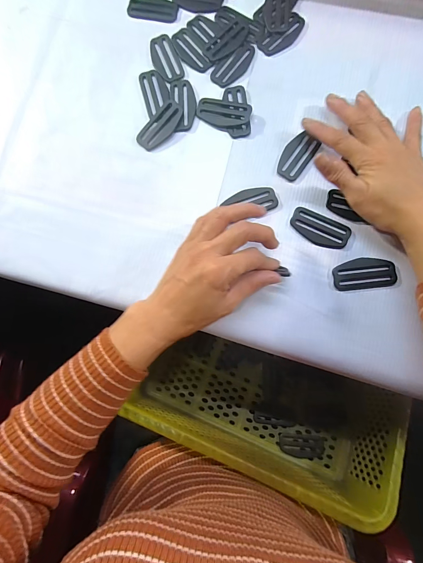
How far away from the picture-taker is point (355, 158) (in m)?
0.275

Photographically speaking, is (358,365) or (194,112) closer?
(358,365)

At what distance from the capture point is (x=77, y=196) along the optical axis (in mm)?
321

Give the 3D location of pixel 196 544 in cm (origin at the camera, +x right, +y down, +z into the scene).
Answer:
(-1.0, 16.5, 18.7)

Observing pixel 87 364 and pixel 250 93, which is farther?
pixel 250 93

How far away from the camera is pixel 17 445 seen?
0.780ft

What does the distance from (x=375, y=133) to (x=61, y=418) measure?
1.231 ft

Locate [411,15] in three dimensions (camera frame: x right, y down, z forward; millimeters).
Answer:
(224, -298, 325)

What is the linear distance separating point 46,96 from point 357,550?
69.5 cm

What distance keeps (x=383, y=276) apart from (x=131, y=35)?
38.9cm

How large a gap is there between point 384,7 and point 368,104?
0.438ft

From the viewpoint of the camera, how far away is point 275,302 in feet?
0.960

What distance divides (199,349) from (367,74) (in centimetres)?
41.3

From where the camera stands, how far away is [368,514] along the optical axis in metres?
0.321

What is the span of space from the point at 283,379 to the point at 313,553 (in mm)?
256

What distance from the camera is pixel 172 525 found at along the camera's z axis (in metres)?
0.198

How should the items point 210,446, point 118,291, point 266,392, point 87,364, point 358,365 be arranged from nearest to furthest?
point 87,364 → point 358,365 → point 118,291 → point 210,446 → point 266,392

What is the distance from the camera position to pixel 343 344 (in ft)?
0.923

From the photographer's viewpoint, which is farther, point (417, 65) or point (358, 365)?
point (417, 65)

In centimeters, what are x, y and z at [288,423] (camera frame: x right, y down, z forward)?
(11.1, 20.4, 42.7)

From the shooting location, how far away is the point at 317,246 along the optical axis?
298 mm

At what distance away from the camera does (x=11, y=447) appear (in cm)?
23.8

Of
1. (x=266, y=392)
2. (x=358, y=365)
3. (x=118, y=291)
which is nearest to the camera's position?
(x=358, y=365)
